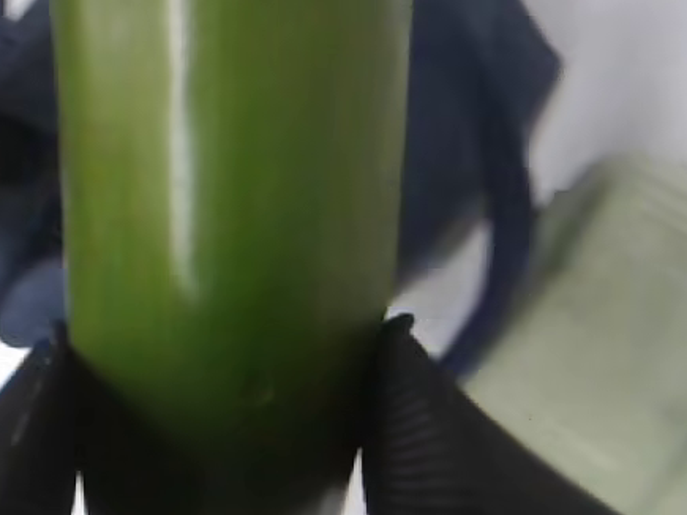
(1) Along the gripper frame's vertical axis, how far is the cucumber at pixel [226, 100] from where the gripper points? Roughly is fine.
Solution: 5cm up.
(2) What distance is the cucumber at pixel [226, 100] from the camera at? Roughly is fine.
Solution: I'd estimate 9cm.
